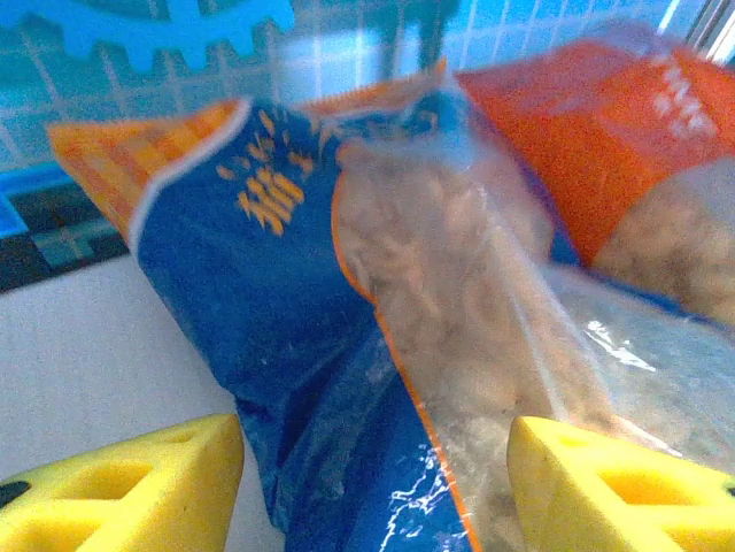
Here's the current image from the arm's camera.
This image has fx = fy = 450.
In this picture, how far from the camera is the point at (550, 488)? Give it in m. About 0.072 m.
If I'm looking through this camera, how far away is the point at (78, 332)? Give it in m. About 0.159 m.
How far into the scene is the point at (200, 219), counting from the camera? Give it in m. About 0.139 m.
